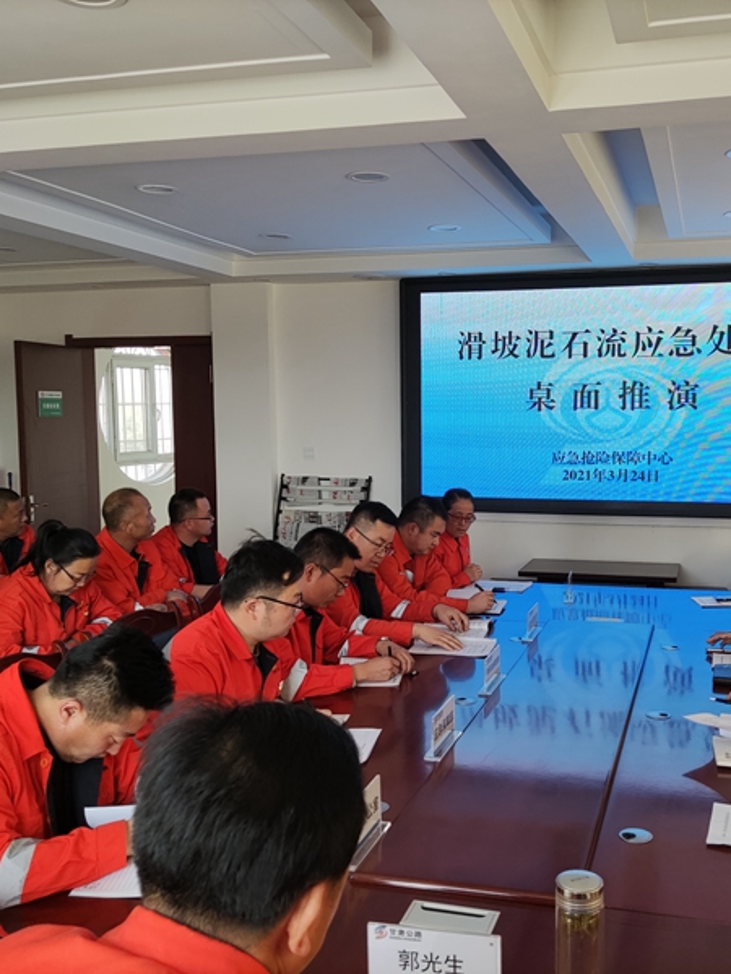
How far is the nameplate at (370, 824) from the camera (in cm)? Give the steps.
Endpoints: (373, 777), (356, 870)
Actual size ~ 18.9 cm
Apparent size = sqrt((373 - 356)**2 + (870 - 777)**2) = 95 px
Focal length ~ 940 px
Depth = focal length * actual size / apparent size = 940 * 18.9 / 95 = 187.0 cm
